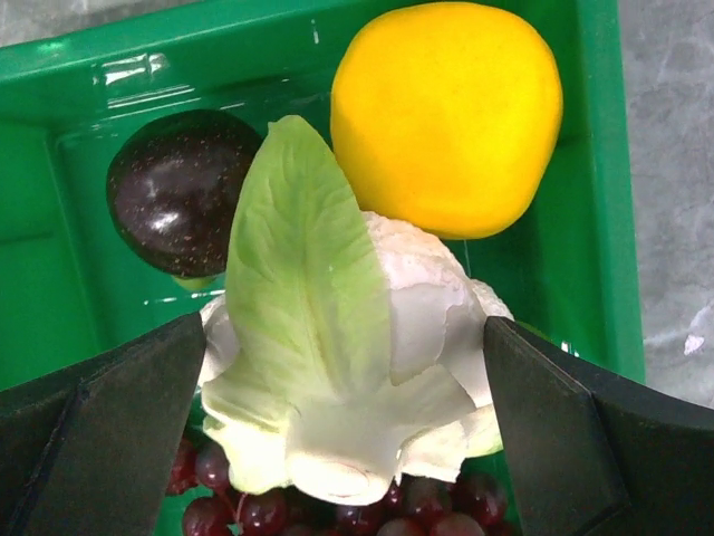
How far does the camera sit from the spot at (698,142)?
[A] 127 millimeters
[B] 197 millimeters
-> [B] 197 millimeters
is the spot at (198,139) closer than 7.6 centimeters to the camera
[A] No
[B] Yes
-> [A] No
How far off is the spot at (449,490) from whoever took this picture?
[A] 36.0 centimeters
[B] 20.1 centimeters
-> [B] 20.1 centimeters
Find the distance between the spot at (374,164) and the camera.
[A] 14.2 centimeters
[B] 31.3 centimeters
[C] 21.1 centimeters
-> [A] 14.2 centimeters
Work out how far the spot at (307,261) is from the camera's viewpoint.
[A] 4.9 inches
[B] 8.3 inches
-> [A] 4.9 inches
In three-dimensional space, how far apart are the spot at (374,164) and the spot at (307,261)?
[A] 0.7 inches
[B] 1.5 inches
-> [B] 1.5 inches
